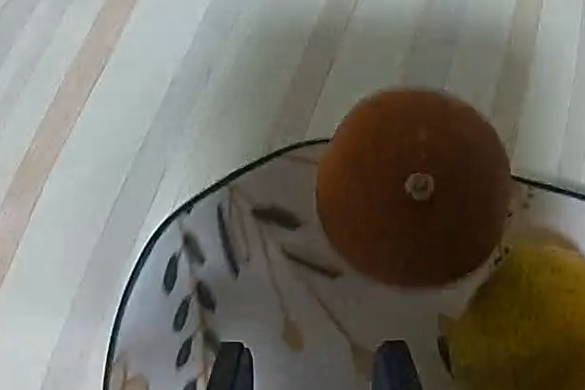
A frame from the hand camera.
Query: What's farther from the viewpoint: the floral plate or the brown fruit at pixel x=412, y=183? Answer in a sentence.
Result: The more distant is the floral plate.
Query: Any idea how wide the brown fruit at pixel x=412, y=183 is? Tell me briefly.
Result: The brown fruit at pixel x=412, y=183: about 5.0 centimeters.
